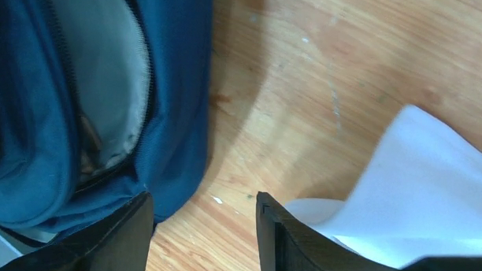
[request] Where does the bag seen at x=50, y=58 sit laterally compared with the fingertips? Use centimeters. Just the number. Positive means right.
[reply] -7.0
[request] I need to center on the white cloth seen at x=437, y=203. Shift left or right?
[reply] right
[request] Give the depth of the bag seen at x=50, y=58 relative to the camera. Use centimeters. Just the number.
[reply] 15.3
